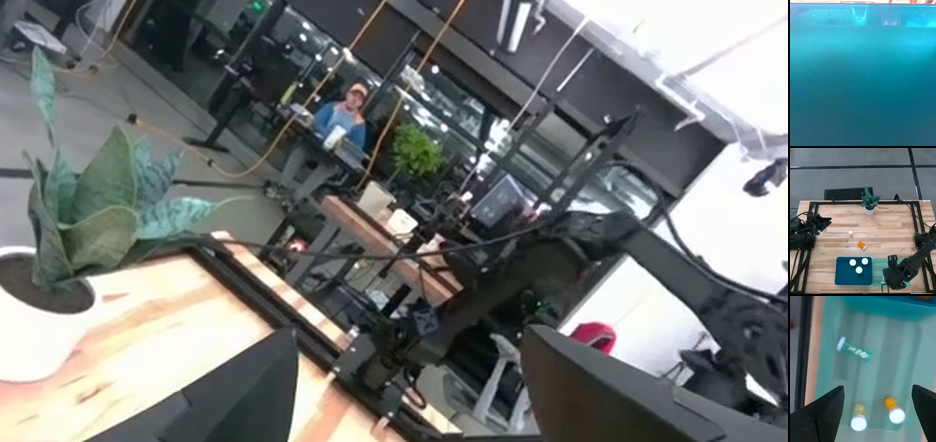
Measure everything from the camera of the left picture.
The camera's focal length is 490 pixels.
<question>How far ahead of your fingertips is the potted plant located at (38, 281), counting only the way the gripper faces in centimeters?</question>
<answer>29.0 centimetres</answer>
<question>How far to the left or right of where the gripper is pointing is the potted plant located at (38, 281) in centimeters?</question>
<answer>28.9 centimetres to the left</answer>
